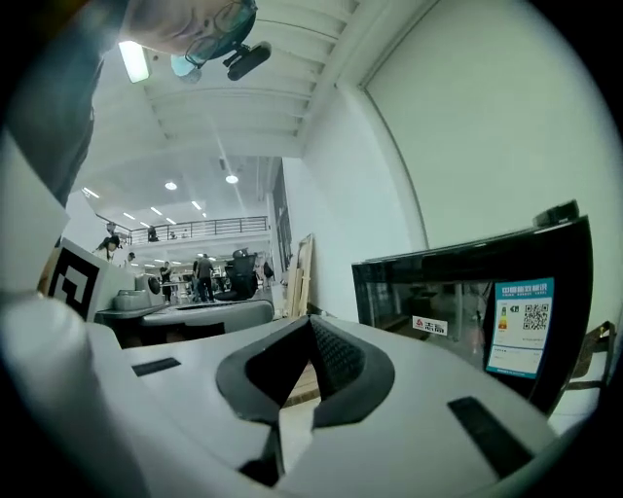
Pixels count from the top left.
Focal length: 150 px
(1) How far does the camera sit from the point at (x=359, y=167)?
[1] 148.1 centimeters
[2] 102.3 centimeters
Solution: [2]
(2) How far does the point at (x=338, y=262) lie from the point of view of this shot?
[1] 33.8 centimeters
[2] 69.9 centimeters
[3] 144.9 centimeters
[4] 16.3 centimeters
Solution: [3]
(3) What distance separates the point at (x=311, y=207) from the camera?
[1] 381.9 centimeters
[2] 194.6 centimeters
Solution: [2]
(4) Range to the point at (x=416, y=206)?
[1] 177.0 centimeters
[2] 51.7 centimeters
[3] 77.9 centimeters
[4] 117.4 centimeters
Solution: [3]
(5) What's the distance from my viewpoint to the point at (x=322, y=294)?
[1] 181.8 centimeters
[2] 451.0 centimeters
[3] 286.3 centimeters
[4] 710.3 centimeters
Solution: [1]
(6) Verify: the point at (x=369, y=168) has smaller depth from the camera than the point at (x=383, y=160).
[1] No
[2] Yes
Solution: [1]
(7) Say how far the point at (x=416, y=206) is from the point at (x=338, y=262).
[1] 87.0 centimeters
[2] 131.7 centimeters
[3] 199.3 centimeters
Solution: [1]
(8) Can you measure the point at (x=311, y=207) to the point at (x=359, y=167)?
[1] 100.2 centimeters
[2] 215.8 centimeters
Solution: [1]
